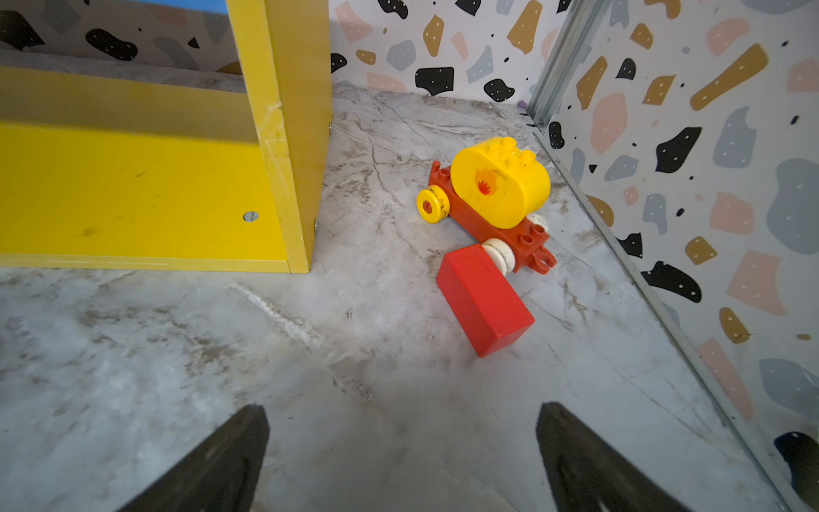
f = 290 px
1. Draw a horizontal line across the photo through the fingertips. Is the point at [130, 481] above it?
No.
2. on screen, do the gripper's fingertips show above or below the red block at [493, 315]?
The gripper's fingertips appear below the red block at [493, 315] in the picture.
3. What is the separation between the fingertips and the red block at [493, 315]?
8.5 centimetres, roughly.
